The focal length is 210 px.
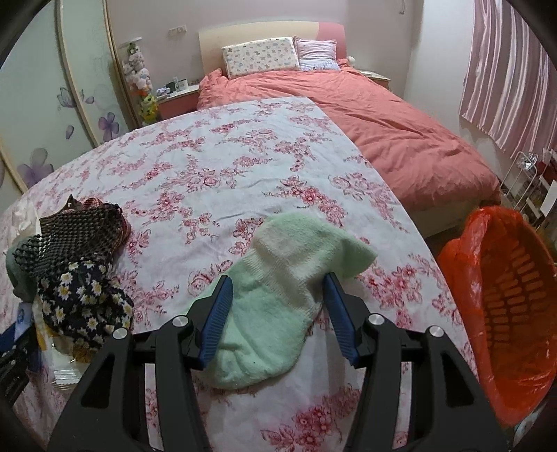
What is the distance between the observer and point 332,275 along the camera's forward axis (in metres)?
0.114

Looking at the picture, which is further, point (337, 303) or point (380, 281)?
point (380, 281)

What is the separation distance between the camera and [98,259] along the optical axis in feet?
0.323

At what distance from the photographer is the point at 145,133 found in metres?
0.304

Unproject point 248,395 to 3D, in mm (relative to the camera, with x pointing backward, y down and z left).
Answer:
(-90, 92, 16)

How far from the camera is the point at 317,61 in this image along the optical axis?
1608 millimetres

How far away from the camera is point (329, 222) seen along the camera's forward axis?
162 millimetres

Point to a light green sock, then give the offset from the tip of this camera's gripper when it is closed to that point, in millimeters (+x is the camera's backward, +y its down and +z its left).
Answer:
(279, 296), offset (13, 3, 1)

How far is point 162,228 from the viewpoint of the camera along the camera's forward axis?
0.542 feet

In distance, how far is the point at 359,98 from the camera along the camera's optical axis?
1.122 metres

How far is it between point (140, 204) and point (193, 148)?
0.104m

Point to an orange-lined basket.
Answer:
[505,313]

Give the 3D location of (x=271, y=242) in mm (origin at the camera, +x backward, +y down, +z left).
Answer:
(-129, 10, 5)

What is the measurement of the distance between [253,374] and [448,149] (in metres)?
1.113

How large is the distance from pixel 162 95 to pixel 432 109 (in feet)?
10.172

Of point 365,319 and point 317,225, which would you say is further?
point 317,225

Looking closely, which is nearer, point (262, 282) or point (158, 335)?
point (158, 335)

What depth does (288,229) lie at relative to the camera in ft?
0.431

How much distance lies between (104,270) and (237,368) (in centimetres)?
10.3
